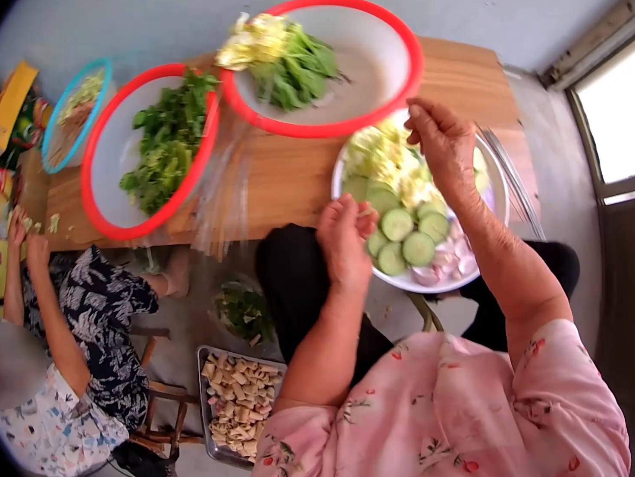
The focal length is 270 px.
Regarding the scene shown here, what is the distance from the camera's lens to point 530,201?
0.454m

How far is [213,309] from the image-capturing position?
790 mm

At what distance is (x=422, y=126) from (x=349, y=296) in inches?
8.70

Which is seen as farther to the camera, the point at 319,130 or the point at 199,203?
the point at 199,203

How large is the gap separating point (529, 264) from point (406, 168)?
0.971ft

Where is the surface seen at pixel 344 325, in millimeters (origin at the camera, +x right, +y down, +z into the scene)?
(33, 110, 323)

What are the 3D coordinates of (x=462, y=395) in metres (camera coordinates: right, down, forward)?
(0.142, 0.163, 0.206)

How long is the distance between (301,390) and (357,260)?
189 mm

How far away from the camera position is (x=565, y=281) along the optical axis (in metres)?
0.338

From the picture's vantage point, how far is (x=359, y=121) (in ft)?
1.254

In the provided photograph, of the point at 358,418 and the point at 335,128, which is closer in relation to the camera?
the point at 358,418

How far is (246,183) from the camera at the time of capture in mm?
511

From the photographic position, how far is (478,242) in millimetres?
271

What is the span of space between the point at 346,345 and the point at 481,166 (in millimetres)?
430

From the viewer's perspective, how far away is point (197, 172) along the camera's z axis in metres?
0.401

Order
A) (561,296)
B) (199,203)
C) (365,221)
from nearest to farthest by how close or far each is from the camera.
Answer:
(561,296)
(365,221)
(199,203)

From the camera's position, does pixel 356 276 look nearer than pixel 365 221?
Yes

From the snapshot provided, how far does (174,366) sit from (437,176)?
1059 mm

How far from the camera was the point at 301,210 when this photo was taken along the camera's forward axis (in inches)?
19.86

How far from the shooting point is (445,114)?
0.774ft

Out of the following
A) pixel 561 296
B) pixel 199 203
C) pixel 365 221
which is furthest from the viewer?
pixel 199 203

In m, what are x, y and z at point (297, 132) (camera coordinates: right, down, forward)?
(-0.034, -0.163, 0.386)

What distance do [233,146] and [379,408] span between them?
528 mm
